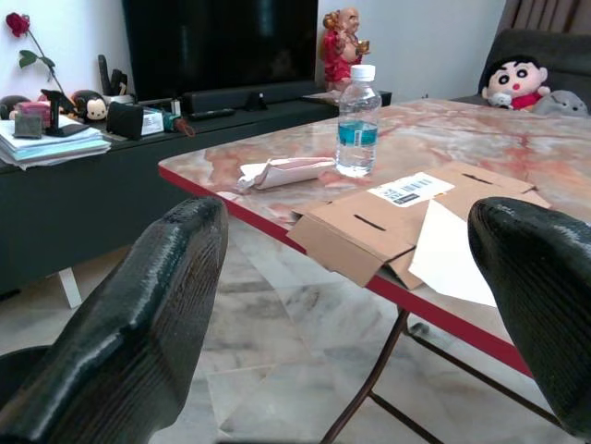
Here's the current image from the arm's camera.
<question>How far is pixel column 581, row 157 from where the picture was taken? A rough figure will do.</question>
<answer>24 inches</answer>
<question>Which has the larger distance to the camera, pixel column 307, row 320 or pixel column 203, row 265?</question>
<answer>pixel column 307, row 320</answer>
<question>Range to pixel column 336, row 388? A rough figure will do.</question>
<answer>40 inches</answer>
